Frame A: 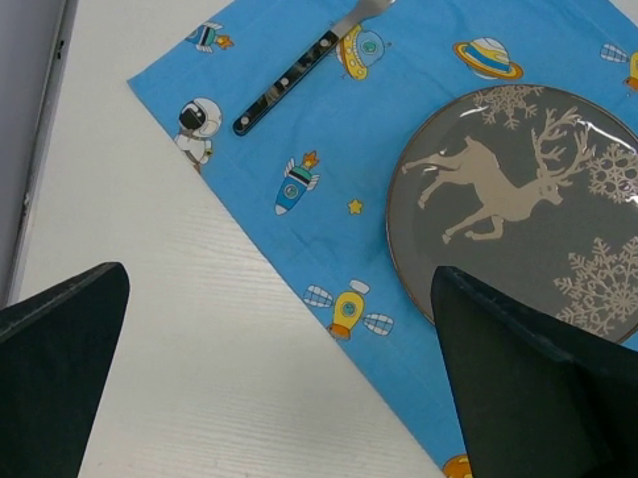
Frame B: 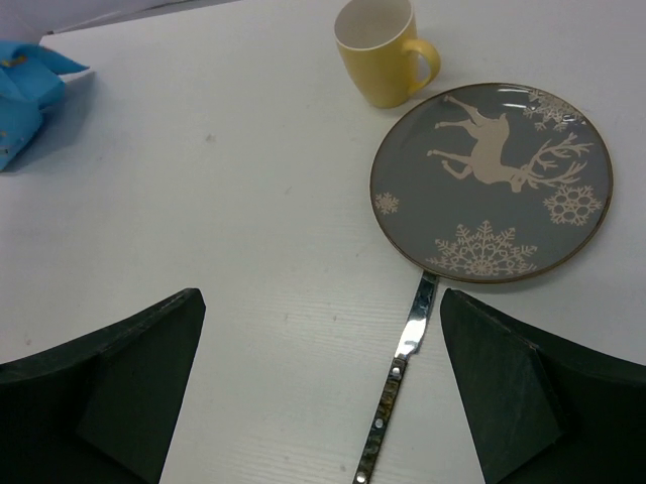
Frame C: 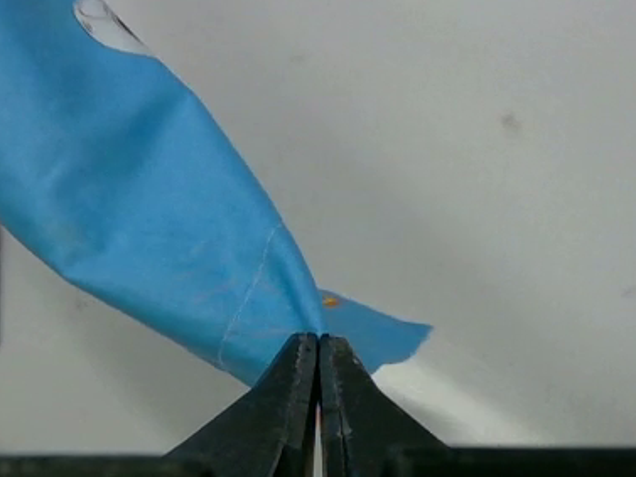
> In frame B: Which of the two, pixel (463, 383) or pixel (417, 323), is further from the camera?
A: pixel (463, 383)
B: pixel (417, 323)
B
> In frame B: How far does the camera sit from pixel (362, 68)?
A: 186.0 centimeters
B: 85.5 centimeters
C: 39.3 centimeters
C
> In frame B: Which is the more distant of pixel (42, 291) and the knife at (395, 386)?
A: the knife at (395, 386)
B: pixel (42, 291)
B
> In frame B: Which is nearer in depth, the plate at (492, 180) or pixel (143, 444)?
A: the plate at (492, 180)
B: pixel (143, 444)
B
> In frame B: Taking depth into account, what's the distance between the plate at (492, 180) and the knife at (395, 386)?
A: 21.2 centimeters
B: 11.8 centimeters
A
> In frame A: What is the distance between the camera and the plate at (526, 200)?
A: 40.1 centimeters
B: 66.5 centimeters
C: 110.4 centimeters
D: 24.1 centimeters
A
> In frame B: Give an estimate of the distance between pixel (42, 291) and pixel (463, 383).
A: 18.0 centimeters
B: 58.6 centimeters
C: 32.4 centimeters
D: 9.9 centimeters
B
